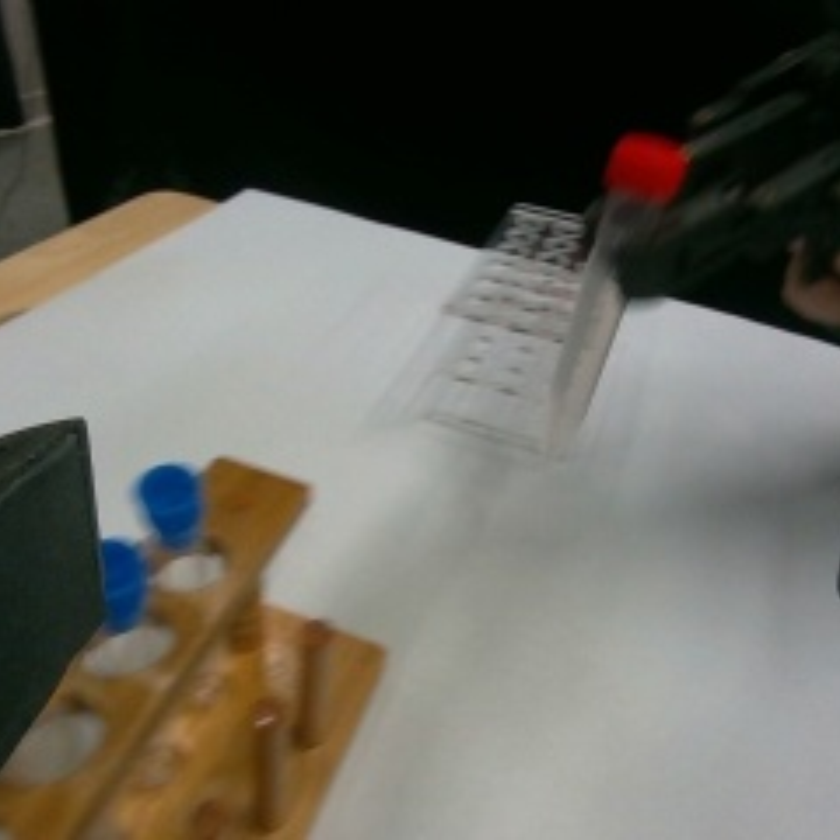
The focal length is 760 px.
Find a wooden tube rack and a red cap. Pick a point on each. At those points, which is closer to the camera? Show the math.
Wooden tube rack: at (225, 726), depth ≈ 25.5 cm
Red cap: at (649, 162), depth ≈ 22.0 cm
Compare the depths: 22.0 < 25.5
Closer: red cap
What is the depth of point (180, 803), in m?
0.23
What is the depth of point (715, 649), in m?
0.32
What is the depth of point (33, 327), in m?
0.47
